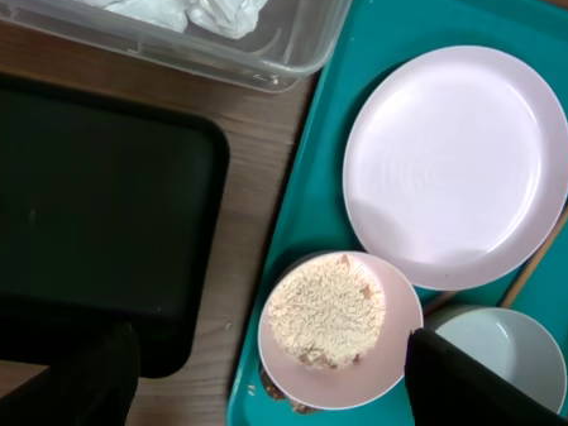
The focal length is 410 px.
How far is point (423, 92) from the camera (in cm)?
31.5
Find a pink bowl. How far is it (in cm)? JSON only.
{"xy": [376, 369], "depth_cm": 31.7}
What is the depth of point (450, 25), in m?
0.314
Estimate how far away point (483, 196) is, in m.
0.335
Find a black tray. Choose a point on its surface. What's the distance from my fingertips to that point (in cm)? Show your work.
Where the fingertips would meet: pixel (270, 344), depth: about 9.5 cm
Black tray: pixel (22, 211), depth: about 29.3 cm
Ahead = object depth - fingertip depth = 29.3 - 9.5 = 19.8 cm
Right of the fingertips: about -18.0 cm
Down from the fingertips: about -2.5 cm
Straight-line distance = sqrt(ahead^2 + right^2 + down^2) = sqrt(19.8^2 + (-18.0)^2 + (-2.5)^2) = 26.9 cm
